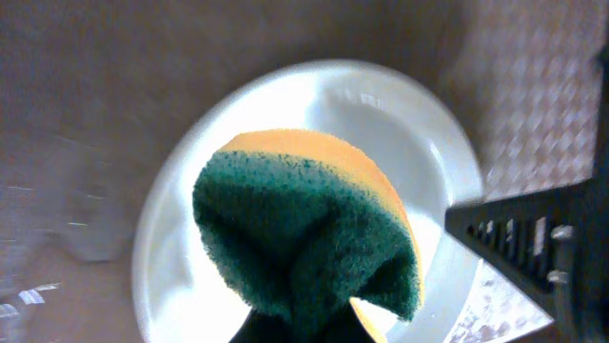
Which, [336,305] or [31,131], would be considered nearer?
[336,305]

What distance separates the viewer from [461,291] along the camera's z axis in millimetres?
215

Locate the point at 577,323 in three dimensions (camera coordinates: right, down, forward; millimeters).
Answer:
(118, 66, 133)

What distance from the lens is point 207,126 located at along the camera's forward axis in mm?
148

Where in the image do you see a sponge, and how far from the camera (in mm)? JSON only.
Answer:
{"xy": [304, 229], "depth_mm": 68}

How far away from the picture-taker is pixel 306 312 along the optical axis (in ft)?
0.211

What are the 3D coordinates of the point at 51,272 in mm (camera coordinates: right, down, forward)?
(-111, 44, 134)

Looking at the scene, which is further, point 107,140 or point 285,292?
point 107,140

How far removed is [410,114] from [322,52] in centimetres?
6.4

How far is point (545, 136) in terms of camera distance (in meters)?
0.226

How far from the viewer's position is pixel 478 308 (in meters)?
0.225

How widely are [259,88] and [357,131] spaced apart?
2.32 inches

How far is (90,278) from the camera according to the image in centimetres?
13.9

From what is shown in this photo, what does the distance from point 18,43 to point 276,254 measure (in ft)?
0.447

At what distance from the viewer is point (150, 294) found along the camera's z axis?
0.147 m

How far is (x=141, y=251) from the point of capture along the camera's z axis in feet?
0.474

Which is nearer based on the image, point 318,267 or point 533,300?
point 318,267

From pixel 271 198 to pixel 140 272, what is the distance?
0.375ft
